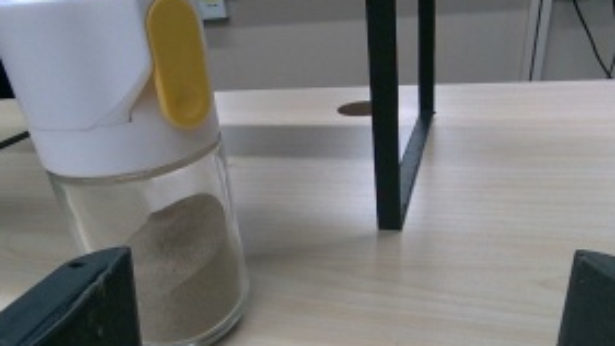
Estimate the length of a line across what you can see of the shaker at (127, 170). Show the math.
Actual size ≈ 6.6 cm
Edges: (53, 184), (221, 153)
Size in pixels = sqrt((221 - 53)^2 + (184 - 153)^2) = 171 px
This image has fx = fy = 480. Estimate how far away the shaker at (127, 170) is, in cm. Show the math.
Depth = focal length * actual size / size in pixels = 480 * 6.6 / 171 = 18.5 cm
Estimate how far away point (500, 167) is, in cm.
36.8
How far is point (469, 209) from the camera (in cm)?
31.5
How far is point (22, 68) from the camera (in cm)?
16.0
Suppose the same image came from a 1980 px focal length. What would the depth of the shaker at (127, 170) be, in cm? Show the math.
Depth = focal length * actual size / size in pixels = 1980 * 6.6 / 171 = 76.4 cm
